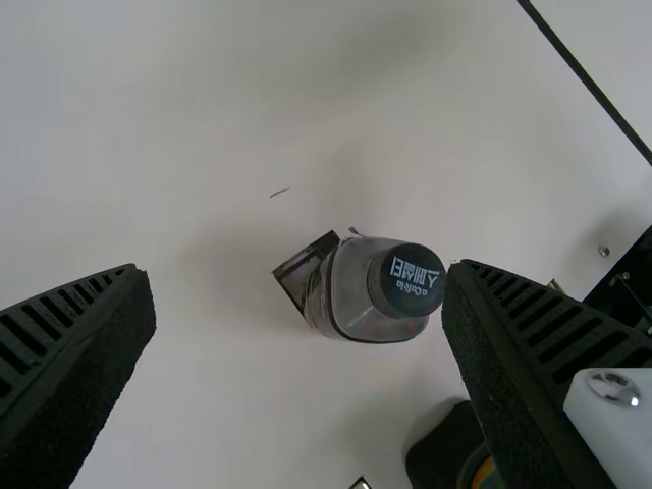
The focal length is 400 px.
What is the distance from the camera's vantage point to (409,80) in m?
0.421

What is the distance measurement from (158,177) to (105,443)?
0.211 meters

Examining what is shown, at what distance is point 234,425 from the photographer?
1.033ft

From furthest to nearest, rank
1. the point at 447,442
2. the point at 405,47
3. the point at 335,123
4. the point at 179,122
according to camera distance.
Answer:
the point at 405,47 → the point at 335,123 → the point at 179,122 → the point at 447,442

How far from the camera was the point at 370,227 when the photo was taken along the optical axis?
0.376m

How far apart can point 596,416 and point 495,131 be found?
1.395 ft

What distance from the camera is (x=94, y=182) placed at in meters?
0.328

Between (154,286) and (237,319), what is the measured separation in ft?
0.238

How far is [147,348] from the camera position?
1.022 feet

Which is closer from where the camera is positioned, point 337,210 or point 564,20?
point 337,210

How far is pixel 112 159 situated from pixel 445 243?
1.026 feet

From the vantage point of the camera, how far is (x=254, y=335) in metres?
0.332

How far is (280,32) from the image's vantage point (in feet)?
1.307

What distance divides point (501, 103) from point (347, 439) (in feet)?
1.259

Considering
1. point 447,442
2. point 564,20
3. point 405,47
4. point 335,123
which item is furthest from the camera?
point 564,20

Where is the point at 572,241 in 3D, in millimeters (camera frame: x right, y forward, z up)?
(267, 428, -4)

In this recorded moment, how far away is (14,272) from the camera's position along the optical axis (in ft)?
0.987

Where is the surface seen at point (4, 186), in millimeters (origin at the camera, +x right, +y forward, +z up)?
(-254, 312, 41)

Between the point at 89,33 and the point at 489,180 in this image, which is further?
the point at 489,180

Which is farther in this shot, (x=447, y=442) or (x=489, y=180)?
(x=489, y=180)

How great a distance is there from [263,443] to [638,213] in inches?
18.87

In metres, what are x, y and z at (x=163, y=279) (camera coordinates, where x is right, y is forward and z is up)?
(-0.133, 0.325, -0.034)

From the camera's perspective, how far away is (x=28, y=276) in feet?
0.992
